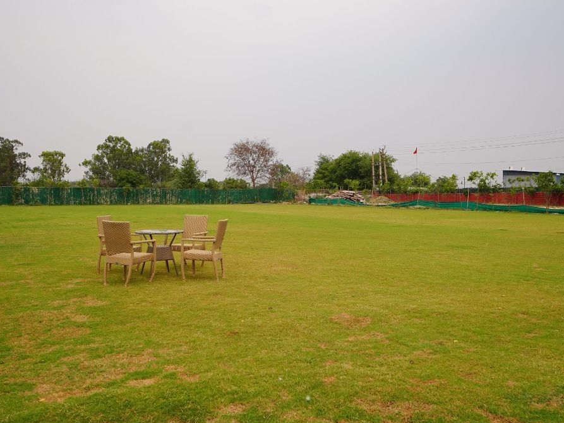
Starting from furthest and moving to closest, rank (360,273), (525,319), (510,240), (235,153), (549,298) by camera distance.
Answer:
(235,153)
(510,240)
(360,273)
(549,298)
(525,319)

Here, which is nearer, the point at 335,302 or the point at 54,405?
the point at 54,405

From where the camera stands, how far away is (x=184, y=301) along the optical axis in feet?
22.4

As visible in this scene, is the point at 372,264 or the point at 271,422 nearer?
the point at 271,422

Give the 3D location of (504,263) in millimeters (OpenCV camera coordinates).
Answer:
(4873, 1140, 10063)

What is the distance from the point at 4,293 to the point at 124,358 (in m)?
3.87

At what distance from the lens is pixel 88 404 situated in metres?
3.62

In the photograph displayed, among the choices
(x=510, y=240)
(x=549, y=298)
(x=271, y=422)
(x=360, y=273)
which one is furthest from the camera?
(x=510, y=240)

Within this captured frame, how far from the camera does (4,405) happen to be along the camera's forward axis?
3626mm

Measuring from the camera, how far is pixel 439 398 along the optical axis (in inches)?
142

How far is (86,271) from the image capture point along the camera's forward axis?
9.20 metres

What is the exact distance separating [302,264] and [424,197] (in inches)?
1547

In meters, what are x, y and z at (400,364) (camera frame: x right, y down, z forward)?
(1.09, 1.40, 4.28)

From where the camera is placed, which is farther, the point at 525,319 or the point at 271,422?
the point at 525,319

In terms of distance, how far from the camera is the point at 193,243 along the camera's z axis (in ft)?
32.0

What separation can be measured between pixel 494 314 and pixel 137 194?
4943cm

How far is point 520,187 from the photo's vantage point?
127ft

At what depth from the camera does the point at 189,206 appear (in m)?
47.5

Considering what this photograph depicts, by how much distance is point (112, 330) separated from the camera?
216 inches

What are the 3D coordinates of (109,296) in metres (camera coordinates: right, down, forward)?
(-2.53, 1.25, 7.17)

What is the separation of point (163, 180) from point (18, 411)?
242ft

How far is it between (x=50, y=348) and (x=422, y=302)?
182 inches

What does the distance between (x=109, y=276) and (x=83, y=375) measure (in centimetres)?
472
